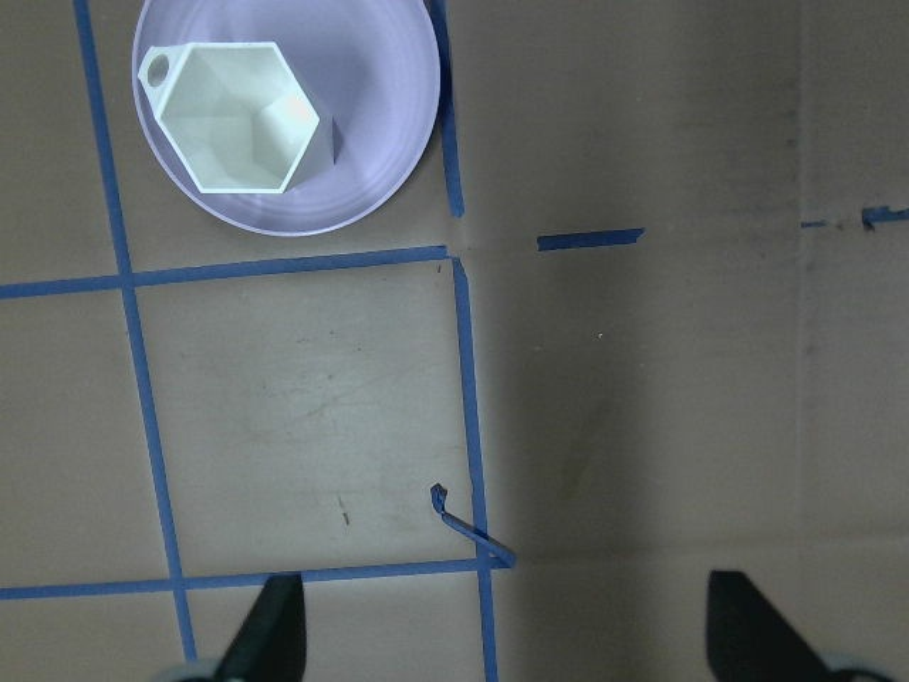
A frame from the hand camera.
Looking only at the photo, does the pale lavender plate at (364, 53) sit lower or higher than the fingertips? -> In the photo, the pale lavender plate at (364, 53) appears higher than the fingertips.
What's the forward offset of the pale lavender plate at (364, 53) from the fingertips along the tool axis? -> Counting only the direction the gripper points, the pale lavender plate at (364, 53) is ahead of the jaw tips by 11.6 inches.
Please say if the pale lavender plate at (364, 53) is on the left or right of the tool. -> With respect to the fingers, the pale lavender plate at (364, 53) is located on the left.
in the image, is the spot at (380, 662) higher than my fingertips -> No.
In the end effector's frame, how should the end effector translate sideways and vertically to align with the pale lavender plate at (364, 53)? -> To line the gripper up with the pale lavender plate at (364, 53) in its own frame, it should move 2.9 inches to the left and 8.6 inches up.
